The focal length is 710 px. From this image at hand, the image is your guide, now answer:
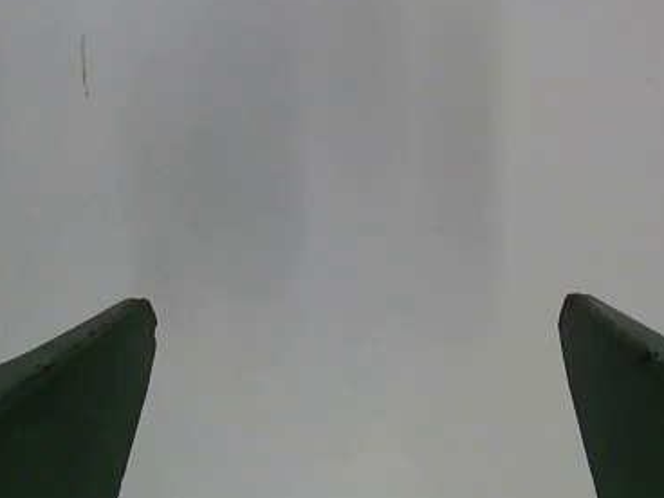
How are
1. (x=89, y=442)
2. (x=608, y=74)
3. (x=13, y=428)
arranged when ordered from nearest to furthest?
1. (x=13, y=428)
2. (x=89, y=442)
3. (x=608, y=74)

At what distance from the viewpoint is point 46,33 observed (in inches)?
11.74

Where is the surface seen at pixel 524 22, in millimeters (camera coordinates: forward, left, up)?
(295, -82, 97)

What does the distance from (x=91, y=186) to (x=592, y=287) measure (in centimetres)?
22.2

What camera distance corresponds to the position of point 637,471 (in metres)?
0.107

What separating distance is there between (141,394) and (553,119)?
0.729 ft

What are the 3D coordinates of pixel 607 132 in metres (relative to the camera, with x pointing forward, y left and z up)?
(0.299, -0.119, 0.051)

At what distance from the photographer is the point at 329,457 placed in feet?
1.039

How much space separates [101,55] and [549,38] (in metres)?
0.190

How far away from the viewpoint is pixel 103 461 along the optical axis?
12.4 cm

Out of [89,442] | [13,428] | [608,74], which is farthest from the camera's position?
[608,74]

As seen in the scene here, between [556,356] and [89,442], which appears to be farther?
[556,356]

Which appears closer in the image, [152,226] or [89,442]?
[89,442]

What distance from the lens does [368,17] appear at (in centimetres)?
29.5

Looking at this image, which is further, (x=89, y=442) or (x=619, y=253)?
(x=619, y=253)

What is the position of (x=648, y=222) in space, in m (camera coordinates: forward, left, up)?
(0.303, -0.139, 0.011)

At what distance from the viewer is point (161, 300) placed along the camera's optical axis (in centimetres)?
31.0

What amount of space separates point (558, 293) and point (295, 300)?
0.380 feet

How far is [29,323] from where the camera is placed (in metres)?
0.312

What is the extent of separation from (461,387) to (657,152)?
0.134 m

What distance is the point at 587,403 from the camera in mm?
132

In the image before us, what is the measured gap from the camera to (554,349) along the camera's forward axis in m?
0.310

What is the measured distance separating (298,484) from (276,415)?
0.033 metres
